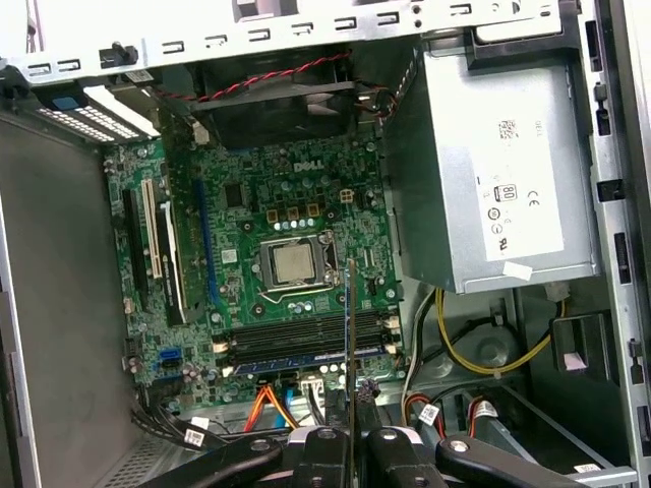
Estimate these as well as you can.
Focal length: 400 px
From the look of it, the spot at (120, 177) is thirty-six centimetres from the camera.
The difference in camera distance, the spot at (179, 458) minus the spot at (449, 138), is eight centimetres.
Looking at the spot at (112, 20) and the spot at (57, 101), the camera sits closer to the spot at (57, 101).
A string stretched from the spot at (449, 138) to the spot at (112, 20) would measure thirty-four centimetres.
